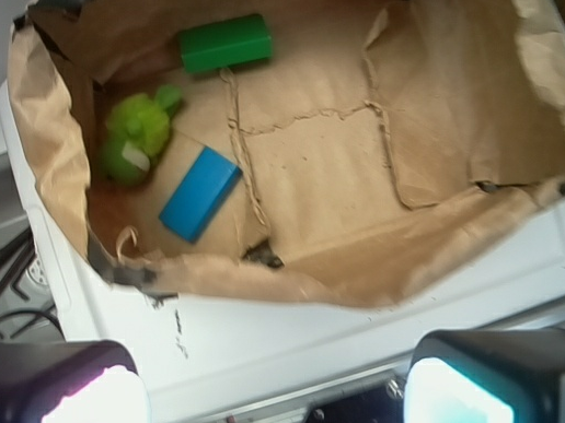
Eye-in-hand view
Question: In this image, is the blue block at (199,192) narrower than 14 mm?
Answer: no

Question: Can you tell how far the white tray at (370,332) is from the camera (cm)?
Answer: 27 cm

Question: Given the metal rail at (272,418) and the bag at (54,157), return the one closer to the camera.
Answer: the bag

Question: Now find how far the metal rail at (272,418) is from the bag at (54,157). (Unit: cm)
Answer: 24 cm

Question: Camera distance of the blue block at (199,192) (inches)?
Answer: 10 in

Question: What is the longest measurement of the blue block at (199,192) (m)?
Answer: 0.06 m

